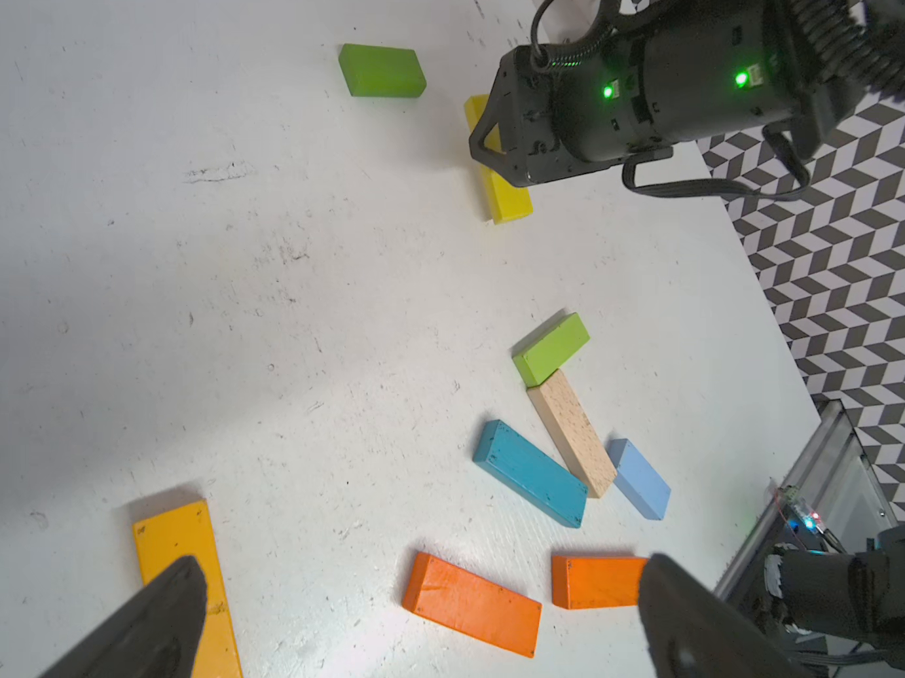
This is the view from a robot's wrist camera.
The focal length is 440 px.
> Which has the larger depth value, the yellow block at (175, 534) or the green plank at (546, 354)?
the green plank
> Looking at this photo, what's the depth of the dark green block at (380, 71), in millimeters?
320 millimeters
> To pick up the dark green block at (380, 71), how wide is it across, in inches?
1.4 inches
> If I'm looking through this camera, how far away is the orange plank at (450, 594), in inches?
9.8 inches
